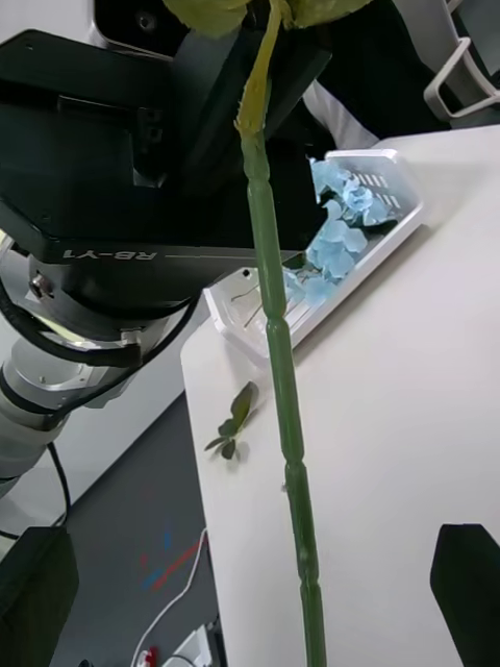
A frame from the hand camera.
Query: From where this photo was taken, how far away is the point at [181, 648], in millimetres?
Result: Approx. 1319 mm
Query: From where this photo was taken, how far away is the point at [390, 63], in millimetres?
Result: Approx. 1059 mm
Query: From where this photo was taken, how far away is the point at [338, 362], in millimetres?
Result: Approx. 568 mm
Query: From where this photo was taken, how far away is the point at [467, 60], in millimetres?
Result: Approx. 1191 mm
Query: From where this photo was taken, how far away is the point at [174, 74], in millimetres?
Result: Approx. 127 mm
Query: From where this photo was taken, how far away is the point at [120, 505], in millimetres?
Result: Approx. 2399 mm
